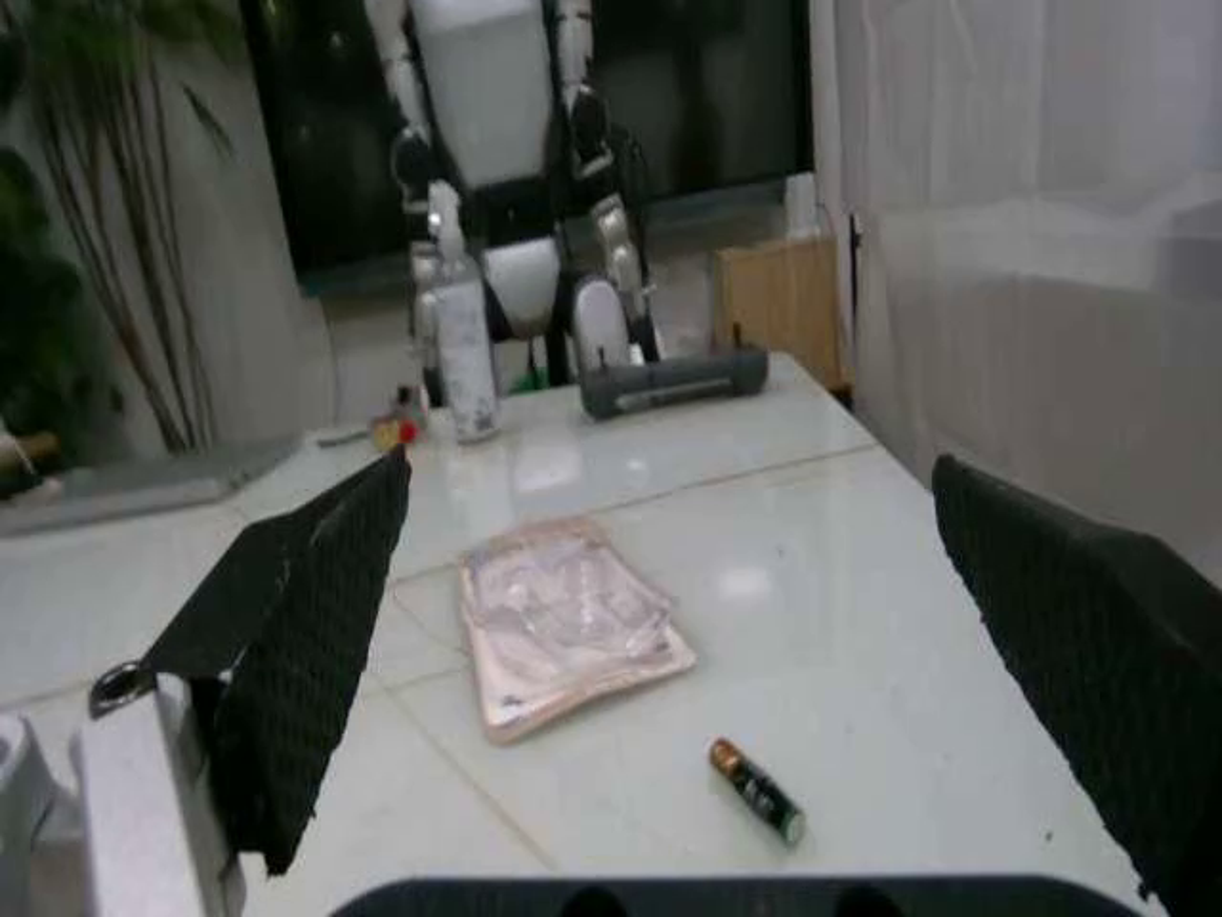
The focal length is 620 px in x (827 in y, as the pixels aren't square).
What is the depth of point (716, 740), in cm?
23.3
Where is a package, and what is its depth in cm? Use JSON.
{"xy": [566, 629], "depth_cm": 32.5}
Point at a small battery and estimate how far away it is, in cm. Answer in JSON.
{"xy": [753, 784], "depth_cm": 21.3}
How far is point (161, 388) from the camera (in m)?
2.378
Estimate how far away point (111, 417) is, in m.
2.636
